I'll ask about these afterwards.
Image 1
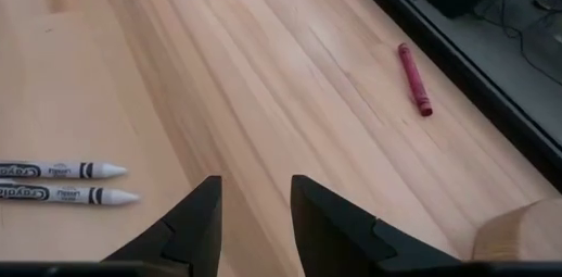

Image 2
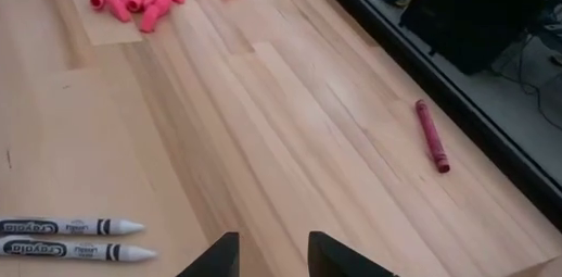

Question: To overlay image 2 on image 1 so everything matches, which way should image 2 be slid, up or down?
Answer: up

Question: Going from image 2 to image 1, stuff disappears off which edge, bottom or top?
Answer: top

